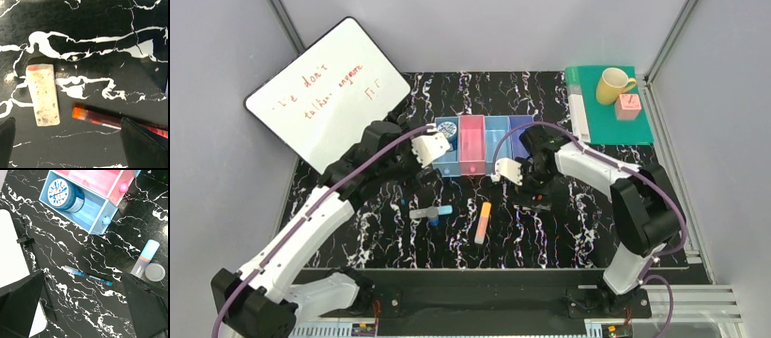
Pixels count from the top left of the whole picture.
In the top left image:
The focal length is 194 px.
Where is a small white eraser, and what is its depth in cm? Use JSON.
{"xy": [43, 94], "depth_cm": 15.3}
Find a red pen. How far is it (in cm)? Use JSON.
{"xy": [103, 118], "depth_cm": 17.7}
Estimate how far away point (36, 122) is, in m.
0.184
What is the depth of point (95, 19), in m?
0.133
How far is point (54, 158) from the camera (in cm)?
21.5
